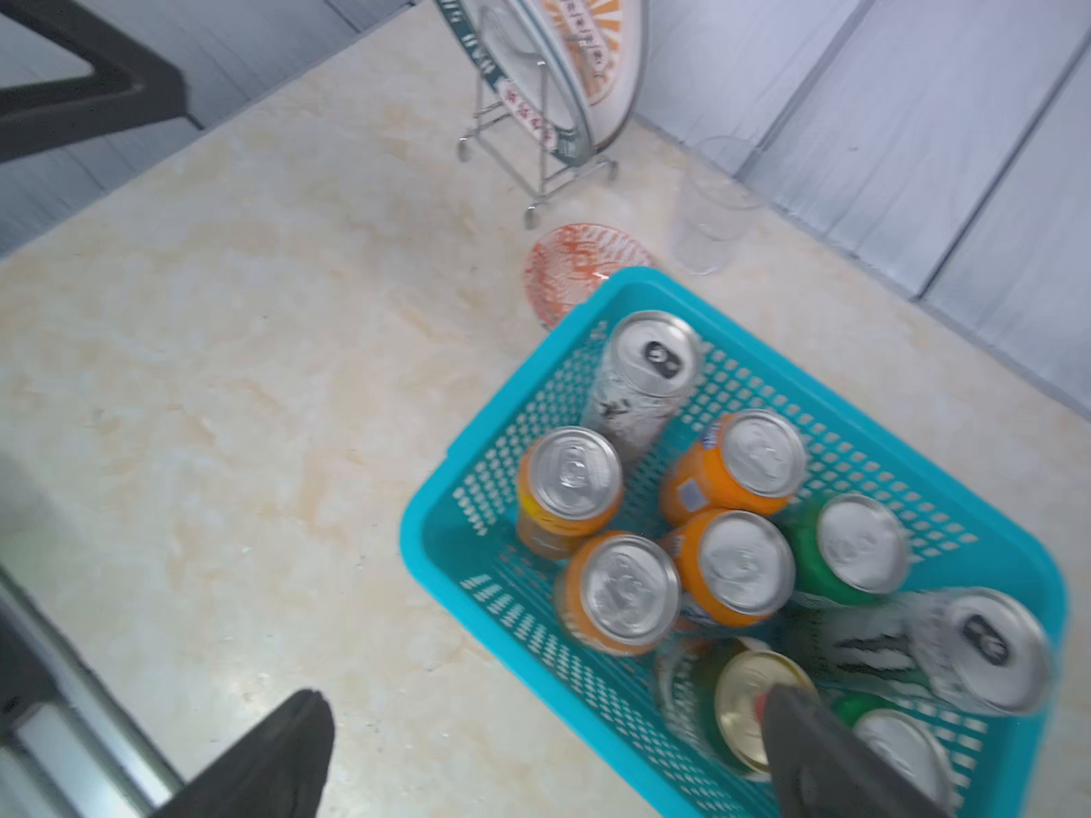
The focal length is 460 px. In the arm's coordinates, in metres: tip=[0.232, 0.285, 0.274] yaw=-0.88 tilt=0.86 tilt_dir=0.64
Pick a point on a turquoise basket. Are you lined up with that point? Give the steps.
Turquoise basket: at (441, 495)
Spot straight below the gripper: (532, 656)
Offset right in the image ≈ -0.055 m
Offset up in the image ≈ 0.079 m
Image right, in the arm's axes = (cos(yaw), sin(yaw)) = (cos(-0.88), sin(-0.88)) = (0.637, -0.771)
Image up, in the arm's axes = (-sin(yaw), cos(yaw)) = (0.771, 0.637)
Move = offset right * image right + offset up * image up = -0.055 * (0.637, -0.771) + 0.079 * (0.771, 0.637) = (0.026, 0.093) m
Target = tip + move = (0.232, 0.285) + (0.026, 0.093) = (0.258, 0.378) m
Distance to move = sqrt(0.026^2 + 0.093^2) = 0.097 m
Lined up (within 0.02 m)? 0.097 >= 0.02, so no
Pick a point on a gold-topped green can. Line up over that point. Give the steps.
Gold-topped green can: at (750, 699)
Spot straight below the gripper: (532, 656)
Offset right in the image ≈ 0.112 m
Offset up in the image ≈ -0.018 m
Image right, in the arm's axes = (cos(yaw), sin(yaw)) = (cos(-0.88), sin(-0.88)) = (0.637, -0.771)
Image up, in the arm's axes = (-sin(yaw), cos(yaw)) = (0.771, 0.637)
Move = offset right * image right + offset up * image up = 0.112 * (0.637, -0.771) + (-0.018) * (0.771, 0.637) = (0.057, -0.098) m
Target = tip + move = (0.232, 0.285) + (0.057, -0.098) = (0.289, 0.187) m
Distance to move = sqrt(0.057^2 + (-0.098)^2) = 0.113 m
Lined up before moving (within 0.02 m)? 0.113 >= 0.02, so no
